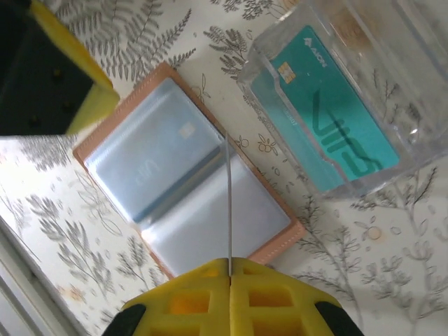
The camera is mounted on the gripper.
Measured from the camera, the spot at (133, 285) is 8.7 inches away.
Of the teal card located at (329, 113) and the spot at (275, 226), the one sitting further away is the spot at (275, 226).
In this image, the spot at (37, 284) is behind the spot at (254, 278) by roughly 6.5 inches.
